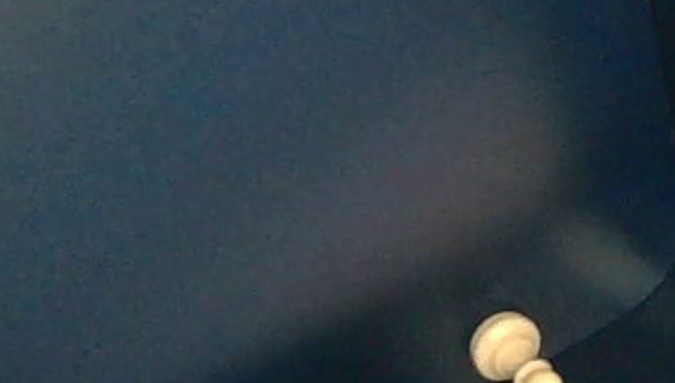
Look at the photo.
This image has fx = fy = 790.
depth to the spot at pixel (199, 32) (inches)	5.2
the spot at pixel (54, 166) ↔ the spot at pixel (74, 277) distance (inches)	0.8
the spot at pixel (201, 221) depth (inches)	5.7
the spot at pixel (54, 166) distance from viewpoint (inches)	5.3
